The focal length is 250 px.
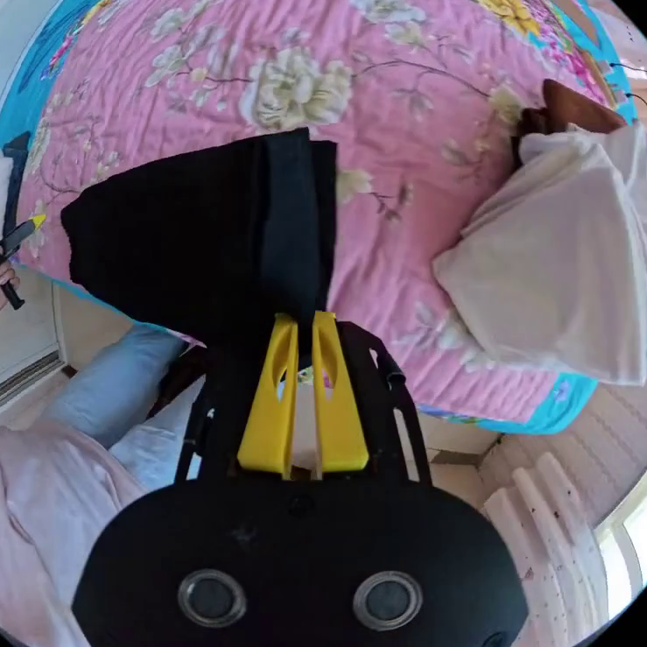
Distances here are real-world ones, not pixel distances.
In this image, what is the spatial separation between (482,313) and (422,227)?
16.6 cm

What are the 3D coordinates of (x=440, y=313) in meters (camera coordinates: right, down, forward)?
(0.204, -0.015, 0.406)

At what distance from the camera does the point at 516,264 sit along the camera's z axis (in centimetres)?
26.3

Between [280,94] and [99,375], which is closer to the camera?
[280,94]

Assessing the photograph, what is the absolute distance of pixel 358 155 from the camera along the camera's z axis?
0.33 metres

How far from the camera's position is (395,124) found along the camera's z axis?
0.30 metres

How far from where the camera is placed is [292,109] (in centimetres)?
30.7

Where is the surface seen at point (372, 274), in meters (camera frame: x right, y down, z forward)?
(0.078, -0.077, 0.385)

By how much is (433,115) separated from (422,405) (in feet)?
1.75

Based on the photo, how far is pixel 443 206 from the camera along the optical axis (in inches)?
13.55

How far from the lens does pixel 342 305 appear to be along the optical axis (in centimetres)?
40.5

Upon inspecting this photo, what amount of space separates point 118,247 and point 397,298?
50.6cm

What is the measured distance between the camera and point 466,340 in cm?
42.1

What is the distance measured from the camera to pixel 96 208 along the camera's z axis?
0.32 metres

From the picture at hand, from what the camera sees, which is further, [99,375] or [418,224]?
[99,375]

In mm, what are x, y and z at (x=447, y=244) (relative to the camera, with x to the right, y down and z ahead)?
(204, -125, 364)

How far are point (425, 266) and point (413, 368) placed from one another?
0.19m

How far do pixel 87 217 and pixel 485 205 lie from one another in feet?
2.38

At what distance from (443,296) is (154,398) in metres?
0.78

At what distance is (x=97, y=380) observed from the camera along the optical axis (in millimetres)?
474
